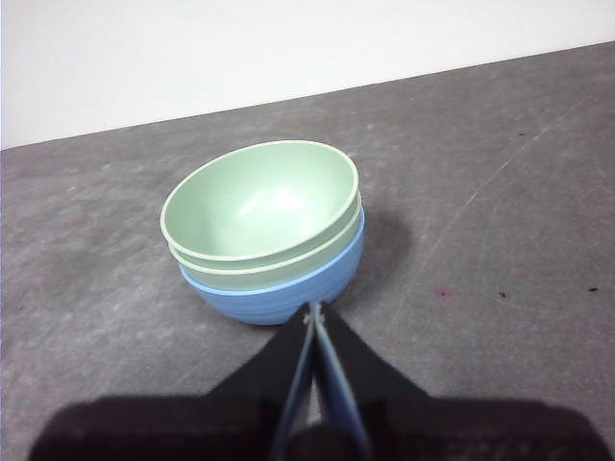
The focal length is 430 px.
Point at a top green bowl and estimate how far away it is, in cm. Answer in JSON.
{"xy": [265, 202], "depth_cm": 35.6}
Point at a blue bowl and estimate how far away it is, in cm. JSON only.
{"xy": [265, 306], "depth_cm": 26.4}
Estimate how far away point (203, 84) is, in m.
0.78
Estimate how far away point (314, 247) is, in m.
0.25
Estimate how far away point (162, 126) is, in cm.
80.7
